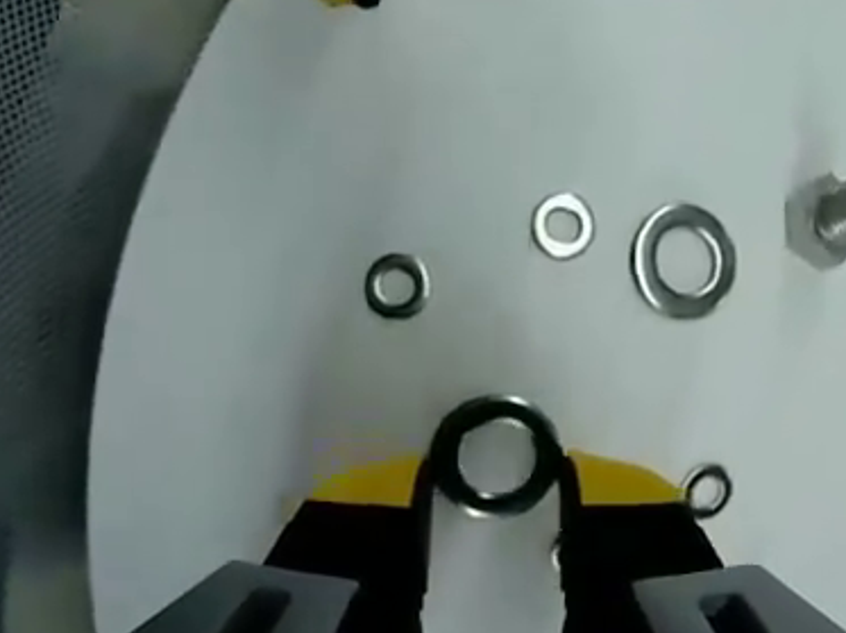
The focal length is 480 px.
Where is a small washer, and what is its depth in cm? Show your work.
Location: (561, 203)
Edges: (563, 193), (563, 259)
Size in pixels = 259 - 193 = 66 px
True size: about 2.0 cm
Distance = focal length * true size / size in pixels = 480 * 2.0 / 66 = 14.5 cm
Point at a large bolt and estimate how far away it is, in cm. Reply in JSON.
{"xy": [833, 214], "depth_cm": 12.3}
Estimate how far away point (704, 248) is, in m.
0.141
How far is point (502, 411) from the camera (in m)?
0.130
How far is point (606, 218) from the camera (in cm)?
14.4
